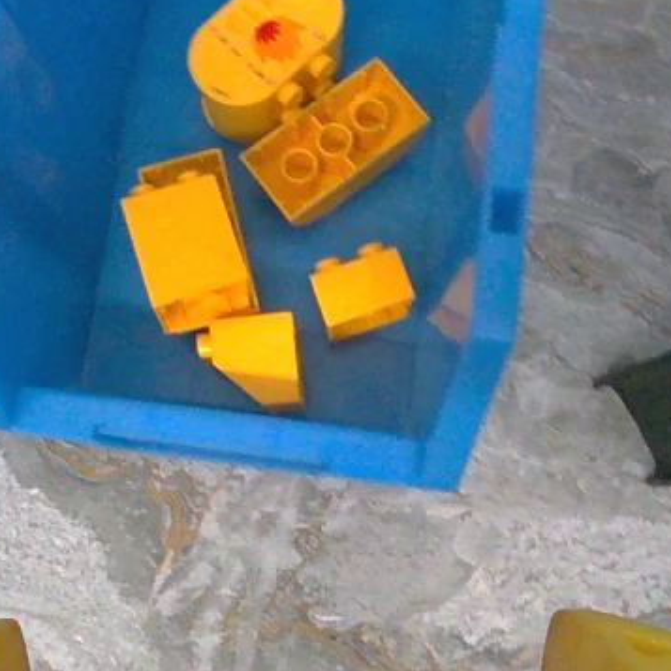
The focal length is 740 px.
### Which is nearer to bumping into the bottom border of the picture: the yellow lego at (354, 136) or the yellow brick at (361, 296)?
the yellow brick

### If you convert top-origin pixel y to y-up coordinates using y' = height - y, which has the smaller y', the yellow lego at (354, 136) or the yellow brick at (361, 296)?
the yellow brick

